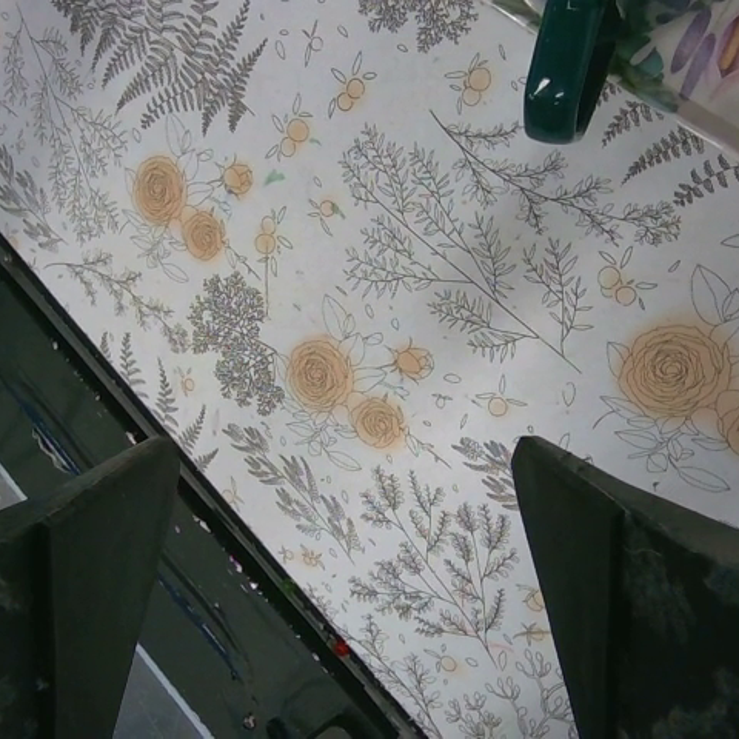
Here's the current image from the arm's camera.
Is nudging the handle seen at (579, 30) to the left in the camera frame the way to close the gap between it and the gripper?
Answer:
yes
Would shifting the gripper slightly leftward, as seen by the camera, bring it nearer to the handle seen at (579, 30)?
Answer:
no
